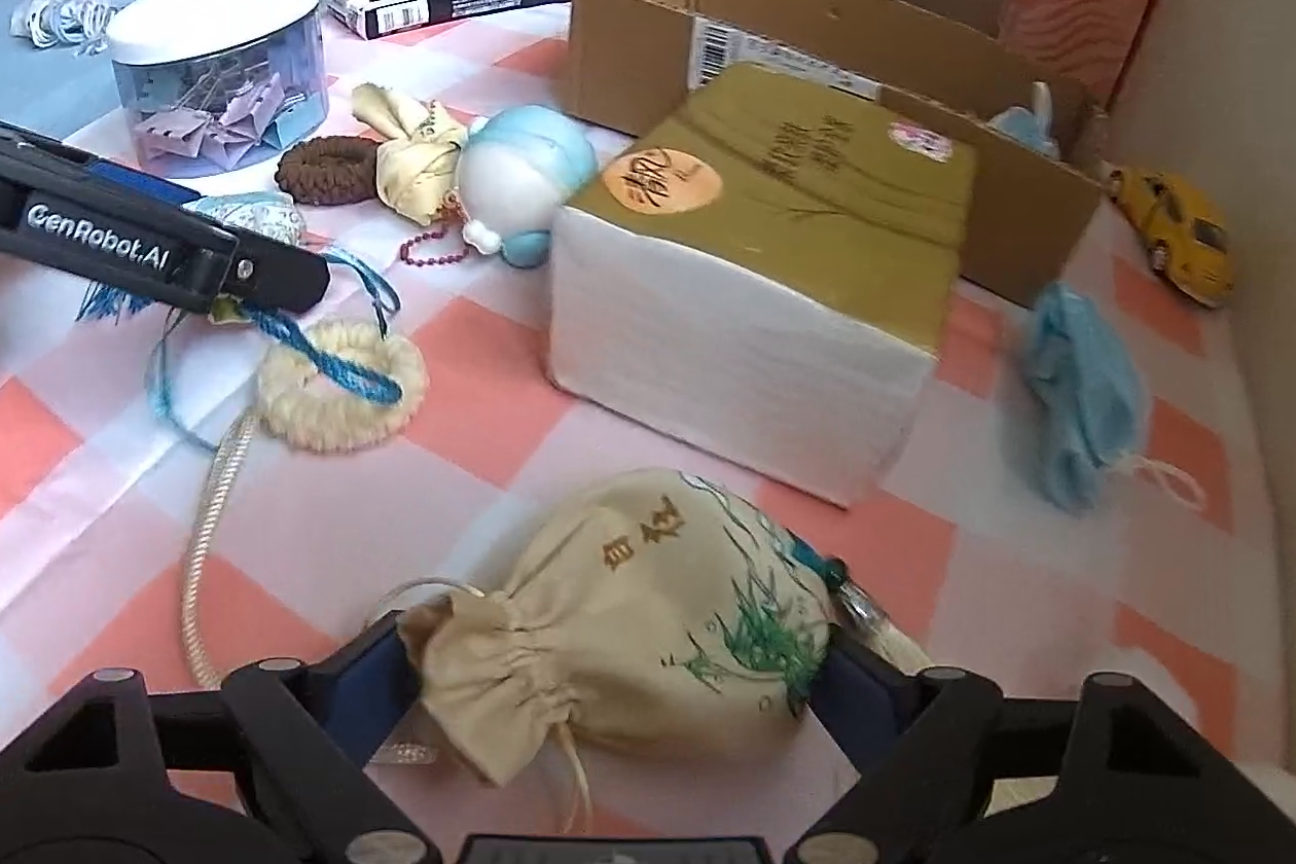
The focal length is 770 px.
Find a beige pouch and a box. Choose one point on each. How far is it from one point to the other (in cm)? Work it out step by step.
Beige pouch: pixel (660, 617), depth: about 12.4 cm
Box: pixel (667, 13), depth: about 26.3 cm
Difference across the image: about 19.8 cm
Depth difference = 26.3 - 12.4 = 13.9 cm
Straight-line distance = sqrt(difference across the image^2 + depth difference^2) = sqrt(19.8^2 + 13.9^2) = 24.2 cm
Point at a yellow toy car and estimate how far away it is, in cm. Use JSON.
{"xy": [1175, 218], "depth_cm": 30.6}
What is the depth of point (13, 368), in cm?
19.9
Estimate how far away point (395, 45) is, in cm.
38.3
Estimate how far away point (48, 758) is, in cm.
6.3
